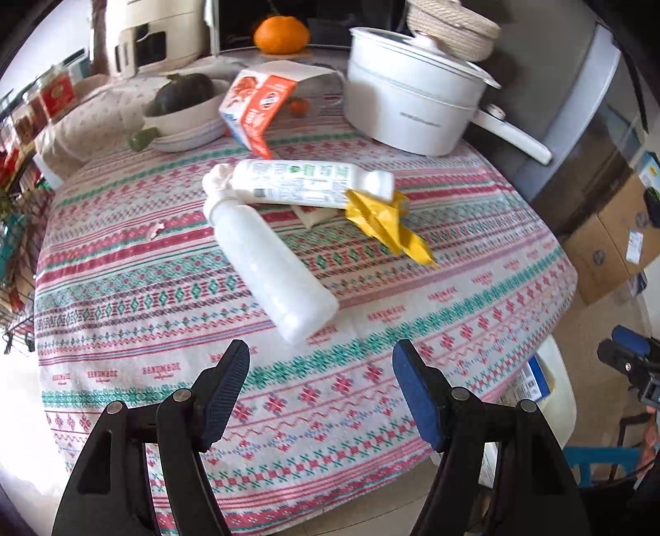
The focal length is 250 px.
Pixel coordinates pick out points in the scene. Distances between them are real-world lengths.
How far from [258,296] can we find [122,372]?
0.523 ft

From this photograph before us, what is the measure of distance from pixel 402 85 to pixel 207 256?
0.332 metres

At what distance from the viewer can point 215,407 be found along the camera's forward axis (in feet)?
0.233

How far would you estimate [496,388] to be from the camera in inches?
8.17

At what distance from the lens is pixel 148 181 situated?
0.289 metres

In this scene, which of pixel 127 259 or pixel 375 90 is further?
pixel 375 90

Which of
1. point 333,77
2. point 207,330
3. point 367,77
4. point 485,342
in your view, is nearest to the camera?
point 207,330

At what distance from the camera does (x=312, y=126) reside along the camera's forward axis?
38.0cm

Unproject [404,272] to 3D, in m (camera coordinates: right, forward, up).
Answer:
(0.087, 0.264, 0.007)

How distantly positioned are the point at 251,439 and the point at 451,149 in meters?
0.495

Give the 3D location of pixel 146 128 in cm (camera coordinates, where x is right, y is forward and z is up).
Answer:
(-27.1, 26.5, 23.0)

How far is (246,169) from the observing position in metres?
0.244

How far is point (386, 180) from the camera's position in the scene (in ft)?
0.762

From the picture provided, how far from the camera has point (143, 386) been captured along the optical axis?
0.171m

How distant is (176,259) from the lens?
237 mm

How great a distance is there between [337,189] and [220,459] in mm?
266

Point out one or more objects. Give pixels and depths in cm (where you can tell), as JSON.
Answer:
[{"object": "orange-and-white carton", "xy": [255, 110], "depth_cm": 24.2}, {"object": "plain white bottle", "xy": [272, 268], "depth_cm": 19.8}, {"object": "crumpled yellow wrapper", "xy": [383, 226], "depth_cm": 23.3}, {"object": "patterned tablecloth", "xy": [165, 298], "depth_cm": 21.6}, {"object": "white appliance", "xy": [156, 37]}, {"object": "labelled white bottle", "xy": [305, 184], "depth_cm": 23.8}]

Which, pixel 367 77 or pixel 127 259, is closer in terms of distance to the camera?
pixel 127 259
